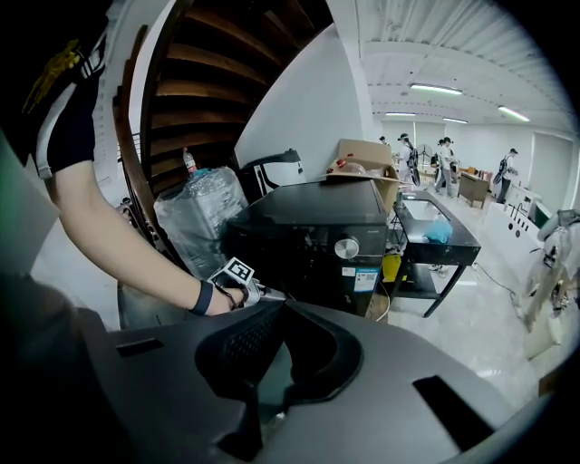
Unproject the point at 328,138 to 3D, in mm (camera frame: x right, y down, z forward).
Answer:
(461, -1074, 1332)

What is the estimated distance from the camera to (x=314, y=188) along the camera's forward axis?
0.70m

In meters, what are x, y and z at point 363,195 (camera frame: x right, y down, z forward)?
(0.288, -0.144, 0.470)

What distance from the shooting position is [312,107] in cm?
118.0

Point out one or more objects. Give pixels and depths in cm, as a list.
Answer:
- machine [313, 227]: 36.7 cm

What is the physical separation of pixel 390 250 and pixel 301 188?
3.446ft

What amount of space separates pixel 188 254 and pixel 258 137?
63.85 inches

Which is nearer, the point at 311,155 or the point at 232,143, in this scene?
the point at 311,155

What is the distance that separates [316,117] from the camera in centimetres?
123.5

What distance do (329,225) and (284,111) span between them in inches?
66.80

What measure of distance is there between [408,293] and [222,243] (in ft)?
4.67

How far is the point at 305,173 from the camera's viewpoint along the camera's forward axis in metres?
1.66

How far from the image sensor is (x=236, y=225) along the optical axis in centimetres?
52.6

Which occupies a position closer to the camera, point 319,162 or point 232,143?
point 319,162

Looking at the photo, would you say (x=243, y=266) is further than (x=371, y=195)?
No

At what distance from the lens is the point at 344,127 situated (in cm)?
120.6

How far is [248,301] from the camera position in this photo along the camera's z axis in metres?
0.29

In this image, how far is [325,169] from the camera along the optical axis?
1.54 meters
